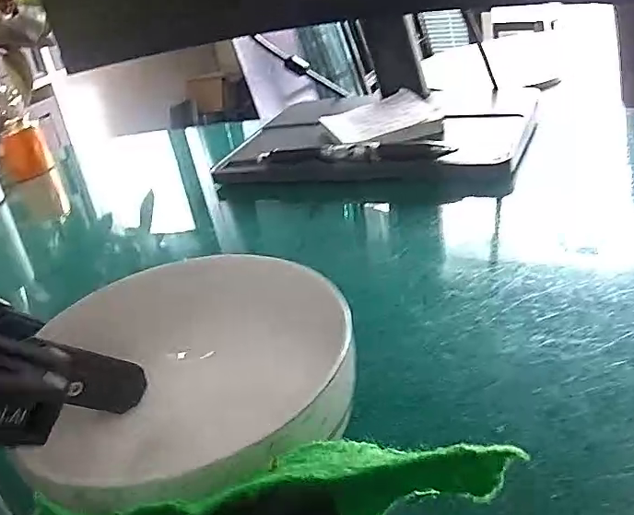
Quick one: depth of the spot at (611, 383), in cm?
approx. 22.9 centimetres
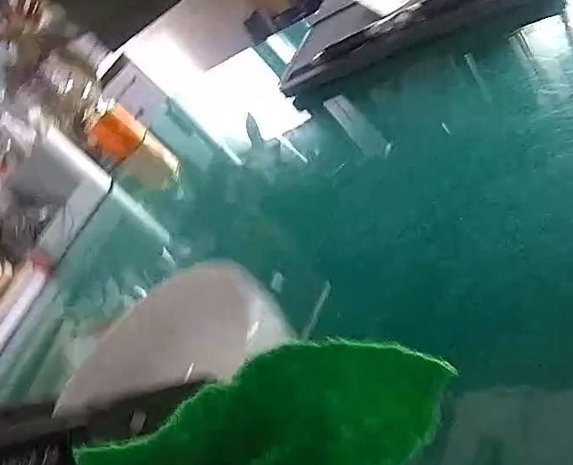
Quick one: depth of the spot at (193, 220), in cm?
approx. 41.6 centimetres
